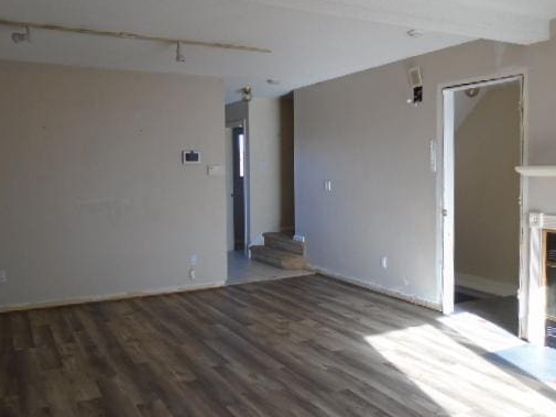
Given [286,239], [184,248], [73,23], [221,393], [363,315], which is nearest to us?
[221,393]

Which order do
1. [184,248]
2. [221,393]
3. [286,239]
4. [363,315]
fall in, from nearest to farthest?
[221,393]
[363,315]
[184,248]
[286,239]

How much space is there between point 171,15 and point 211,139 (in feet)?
7.92

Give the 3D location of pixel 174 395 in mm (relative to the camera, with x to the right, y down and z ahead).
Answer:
(-626, 1134, 3146)

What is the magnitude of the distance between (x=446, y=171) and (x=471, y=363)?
1.81 metres

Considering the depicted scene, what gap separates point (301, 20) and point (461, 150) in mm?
3050

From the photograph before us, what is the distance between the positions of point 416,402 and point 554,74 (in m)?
2.51

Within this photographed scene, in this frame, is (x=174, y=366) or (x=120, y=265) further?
(x=120, y=265)

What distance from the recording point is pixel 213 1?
3.28 m

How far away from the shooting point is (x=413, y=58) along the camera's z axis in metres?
4.93

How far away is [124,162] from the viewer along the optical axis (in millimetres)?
5545

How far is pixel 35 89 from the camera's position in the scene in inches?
200

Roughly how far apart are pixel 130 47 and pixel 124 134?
126 centimetres

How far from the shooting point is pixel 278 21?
372 cm

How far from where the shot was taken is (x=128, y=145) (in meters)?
5.55

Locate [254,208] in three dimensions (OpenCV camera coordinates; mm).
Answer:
(-346, -1, 7725)

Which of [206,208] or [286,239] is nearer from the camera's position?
[206,208]

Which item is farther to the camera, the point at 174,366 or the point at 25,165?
the point at 25,165

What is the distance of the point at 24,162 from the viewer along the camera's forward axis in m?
5.08

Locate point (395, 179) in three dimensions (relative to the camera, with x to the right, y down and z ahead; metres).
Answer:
(1.22, -0.30, 5.25)

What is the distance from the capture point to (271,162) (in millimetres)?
7788

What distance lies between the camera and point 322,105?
6.35 metres

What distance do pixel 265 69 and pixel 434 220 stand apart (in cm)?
239
